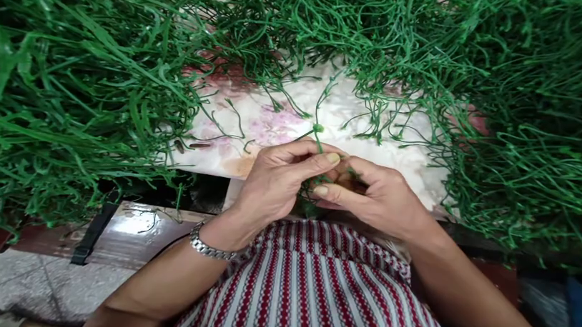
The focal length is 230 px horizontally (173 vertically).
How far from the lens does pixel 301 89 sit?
0.290m

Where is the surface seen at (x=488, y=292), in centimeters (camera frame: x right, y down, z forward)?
(18.7, 15.9, 23.0)

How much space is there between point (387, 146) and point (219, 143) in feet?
0.679

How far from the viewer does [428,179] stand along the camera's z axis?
269 millimetres

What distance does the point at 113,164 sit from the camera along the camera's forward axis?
0.672ft

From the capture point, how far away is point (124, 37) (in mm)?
200

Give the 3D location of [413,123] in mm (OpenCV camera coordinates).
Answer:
(164, -70, 285)

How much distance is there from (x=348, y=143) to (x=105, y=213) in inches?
22.29

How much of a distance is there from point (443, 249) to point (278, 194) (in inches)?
6.32

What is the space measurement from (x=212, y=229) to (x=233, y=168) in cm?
8.8

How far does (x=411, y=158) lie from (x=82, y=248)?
26.58 inches

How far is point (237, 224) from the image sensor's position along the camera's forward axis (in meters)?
0.201

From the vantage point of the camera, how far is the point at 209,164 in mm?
272

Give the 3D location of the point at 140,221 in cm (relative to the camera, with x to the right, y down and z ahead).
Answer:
(-32.4, 16.1, 53.9)

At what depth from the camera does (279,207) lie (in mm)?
198

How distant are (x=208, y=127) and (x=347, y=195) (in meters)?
0.193

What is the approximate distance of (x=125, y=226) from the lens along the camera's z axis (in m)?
0.536

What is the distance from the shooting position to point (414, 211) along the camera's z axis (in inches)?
7.87
